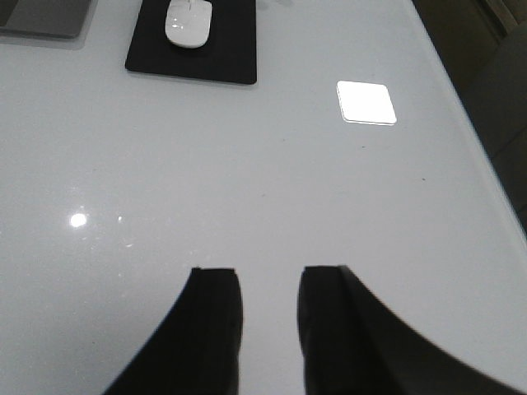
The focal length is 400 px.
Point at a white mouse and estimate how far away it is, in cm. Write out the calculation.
Pixel: (188, 22)
Edge pixels: (165, 24), (210, 24)
Span in the image = 210 - 165 = 45 px
Real span ≈ 5.9 cm
Distance from the camera = focal length * real span / span in the image = 400 * 5.9 / 45 = 52.4 cm
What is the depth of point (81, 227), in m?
0.371
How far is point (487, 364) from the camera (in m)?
0.357
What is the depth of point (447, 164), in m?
0.492
